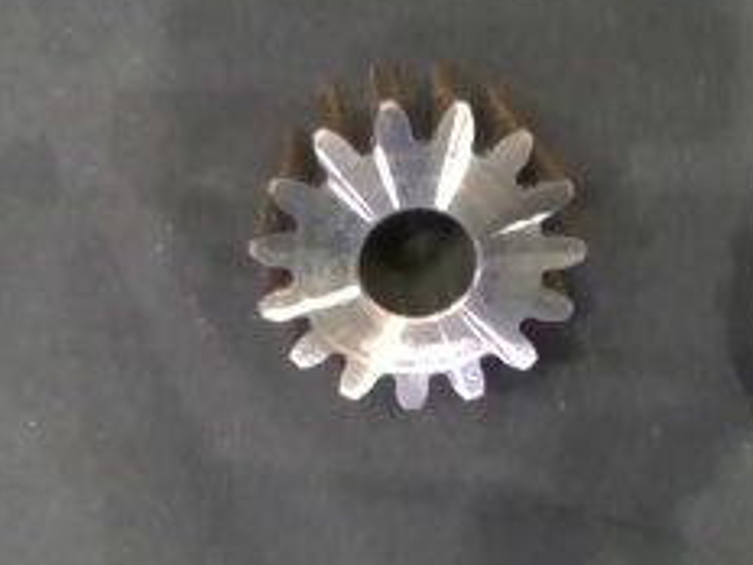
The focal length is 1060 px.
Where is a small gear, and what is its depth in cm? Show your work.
Position in the image: (417, 251)
Edge pixels: (381, 376), (467, 103)
Apparent span = √((467 - 381)² + (376 - 103)²) = 286 px
Physical span ≈ 3.7 cm
Distance from the camera = focal length × physical span / apparent span = 1060 × 3.7 / 286 = 13.7 cm
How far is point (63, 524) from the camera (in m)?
0.179
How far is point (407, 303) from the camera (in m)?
0.136
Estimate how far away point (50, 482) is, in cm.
17.5
